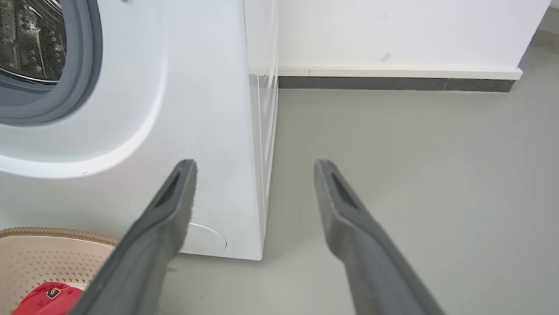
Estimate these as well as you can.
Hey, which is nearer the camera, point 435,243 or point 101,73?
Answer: Point 101,73 sits closer.
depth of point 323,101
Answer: It's 90 cm away.
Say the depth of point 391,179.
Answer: About 69 cm.
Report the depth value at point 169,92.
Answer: It's 27 cm away.
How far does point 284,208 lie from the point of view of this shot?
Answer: Its depth is about 63 cm.
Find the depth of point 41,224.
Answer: 49 cm or so.
